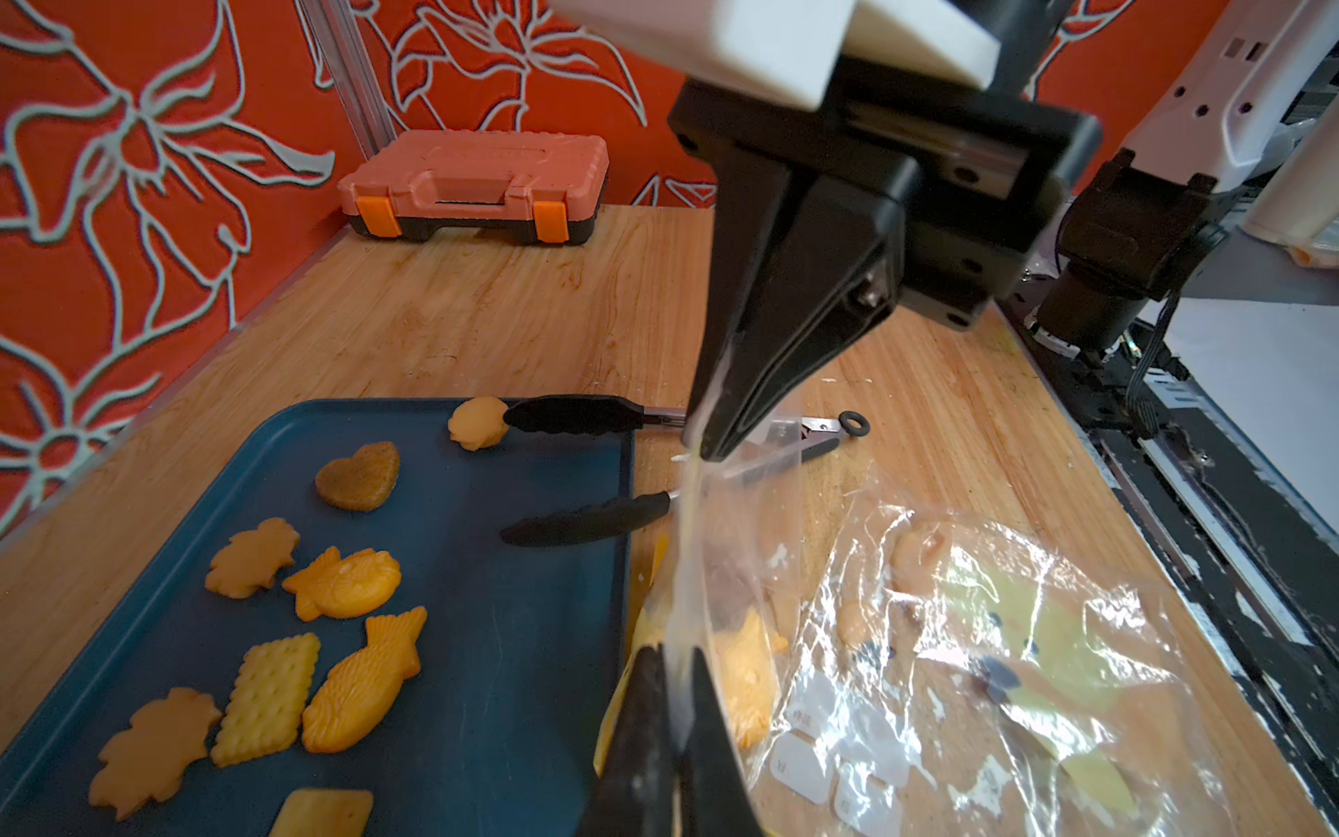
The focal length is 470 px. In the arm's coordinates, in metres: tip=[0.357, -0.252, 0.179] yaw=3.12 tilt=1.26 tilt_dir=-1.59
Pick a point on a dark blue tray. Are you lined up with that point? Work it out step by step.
Dark blue tray: pixel (476, 754)
Where the gripper would land if lowered vertically: (678, 669)
Offset right in the image ≈ -0.096 m
Offset up in the image ≈ 0.015 m (measured in the arm's xy plane; from this camera angle, the point appears below the landing spot)
Image right, in the arm's axes = (cos(yaw), sin(yaw)) = (cos(3.12), sin(3.12)) = (-1.000, 0.022)
Image up, in the arm's axes = (-sin(yaw), cos(yaw)) = (-0.022, -1.000)
Move = offset right * image right + offset up * image up = -0.096 * (-1.000, 0.022) + 0.015 * (-0.022, -1.000) = (0.096, -0.017) m
Target = tip + move = (0.357, -0.252) + (0.096, -0.017) = (0.453, -0.269) m
Distance to move = sqrt(0.096^2 + (-0.017)^2) = 0.097 m
Lined up (within 0.02 m)? 0.097 >= 0.02, so no
